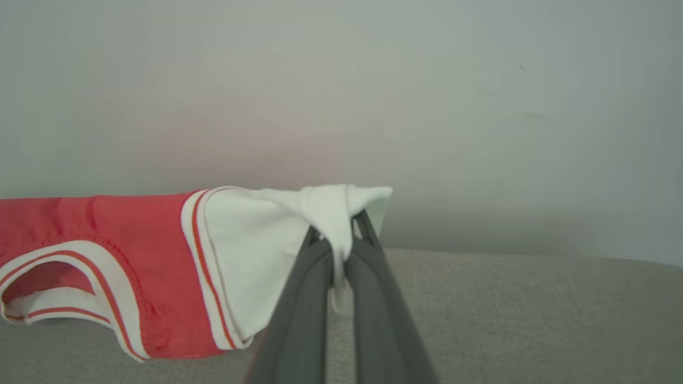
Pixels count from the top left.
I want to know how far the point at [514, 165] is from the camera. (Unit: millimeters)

I'd say 356 mm.

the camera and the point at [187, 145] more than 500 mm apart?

No

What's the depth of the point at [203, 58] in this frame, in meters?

Maybe 0.281 m.

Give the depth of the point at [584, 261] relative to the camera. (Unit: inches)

Around 10.4 in.

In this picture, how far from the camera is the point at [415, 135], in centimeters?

About 33.3 cm from the camera.

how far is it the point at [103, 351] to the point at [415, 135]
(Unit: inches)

13.8 in or so.

